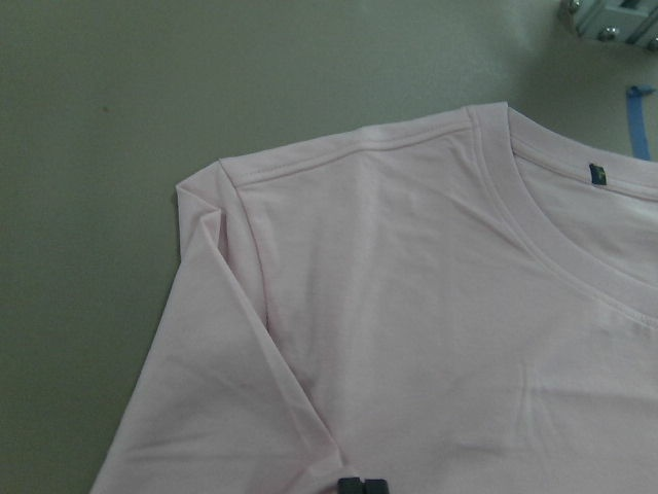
> What depth does the camera see the spot at column 618, row 274 at?
It's 0.230 m away.
> The spot at column 154, row 381 and the spot at column 412, row 262: which is further from the camera?
That would be the spot at column 412, row 262.
> Checking: how far is the spot at column 389, row 141 from my camera right now?
I'd estimate 0.237 m.
> How far does the camera sit from the spot at column 137, row 166?
The camera is 0.213 m from the spot at column 137, row 166.
> Estimate the distance from the camera to the spot at column 89, row 265.
0.196 m or so.
> Estimate the camera's range to the spot at column 319, row 383.
Maybe 0.193 m.
> How far is the spot at column 137, row 166 away from the spot at column 412, row 262?
Best guess: 0.131 m.
> What's the as-the-crow-flies distance from the spot at column 154, row 381 to the spot at column 389, row 141?
It comes to 0.151 m.
